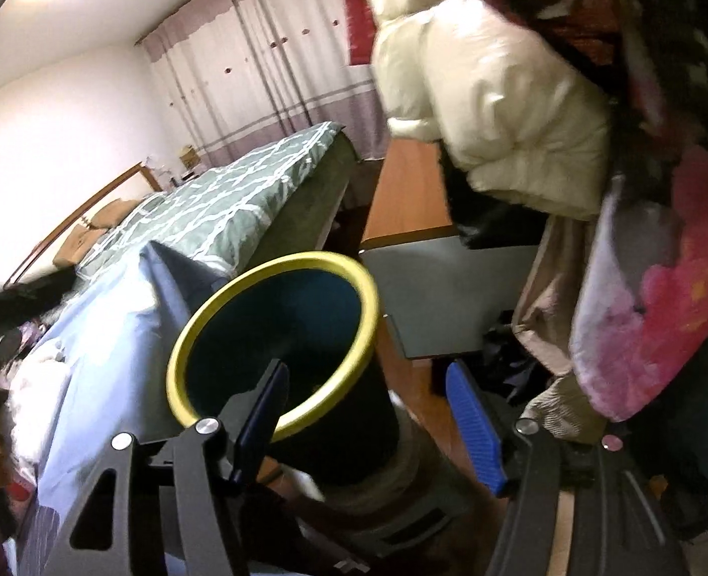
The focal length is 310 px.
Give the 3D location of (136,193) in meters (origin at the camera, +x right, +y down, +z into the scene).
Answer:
(-2.153, -0.928, 2.387)

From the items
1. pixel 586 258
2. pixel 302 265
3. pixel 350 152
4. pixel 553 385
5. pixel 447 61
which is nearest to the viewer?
pixel 447 61

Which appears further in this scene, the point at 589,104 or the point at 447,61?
the point at 447,61

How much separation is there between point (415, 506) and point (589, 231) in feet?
1.58

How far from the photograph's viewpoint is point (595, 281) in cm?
11.3

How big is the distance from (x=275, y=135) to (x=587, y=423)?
125.46 inches

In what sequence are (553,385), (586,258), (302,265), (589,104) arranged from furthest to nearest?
(302,265) → (553,385) → (586,258) → (589,104)

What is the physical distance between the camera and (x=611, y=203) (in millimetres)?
95

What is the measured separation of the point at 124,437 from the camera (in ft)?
0.20

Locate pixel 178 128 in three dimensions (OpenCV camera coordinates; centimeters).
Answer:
(-201.6, -180.6, 275.5)

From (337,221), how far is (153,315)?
1.89 meters

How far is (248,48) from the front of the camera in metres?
2.16

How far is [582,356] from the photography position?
12.3 cm

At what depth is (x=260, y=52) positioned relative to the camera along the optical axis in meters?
2.19

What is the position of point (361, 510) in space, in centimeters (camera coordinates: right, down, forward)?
(0.7, 33.0, 37.2)

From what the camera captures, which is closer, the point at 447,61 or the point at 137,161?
the point at 447,61

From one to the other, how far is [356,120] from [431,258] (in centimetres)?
243.8

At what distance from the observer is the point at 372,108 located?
242.2 centimetres

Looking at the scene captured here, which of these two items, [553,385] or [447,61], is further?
[553,385]

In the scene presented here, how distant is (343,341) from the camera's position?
394 millimetres

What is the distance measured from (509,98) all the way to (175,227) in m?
1.50

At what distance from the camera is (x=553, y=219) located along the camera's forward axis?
16.6cm

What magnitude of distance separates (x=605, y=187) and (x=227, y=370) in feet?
1.30
